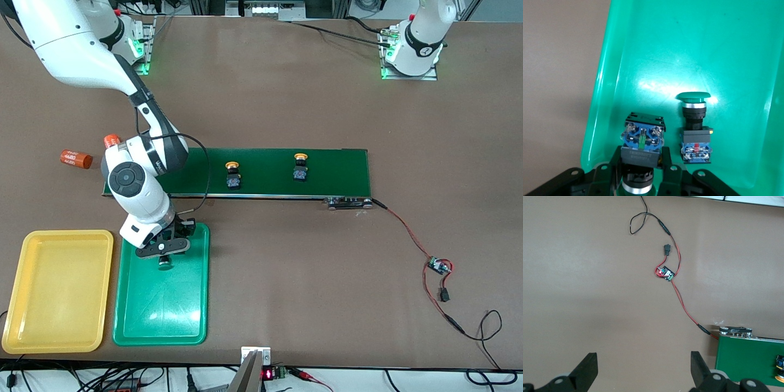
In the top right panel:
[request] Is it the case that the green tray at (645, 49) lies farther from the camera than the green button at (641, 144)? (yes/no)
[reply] yes
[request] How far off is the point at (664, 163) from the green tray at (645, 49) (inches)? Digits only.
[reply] 6.0
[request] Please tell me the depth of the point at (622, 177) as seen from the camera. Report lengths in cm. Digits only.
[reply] 14.1
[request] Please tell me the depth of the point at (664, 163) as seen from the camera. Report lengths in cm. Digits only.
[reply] 12.6
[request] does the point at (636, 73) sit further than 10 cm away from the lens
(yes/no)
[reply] yes
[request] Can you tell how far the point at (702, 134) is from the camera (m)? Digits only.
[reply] 0.190
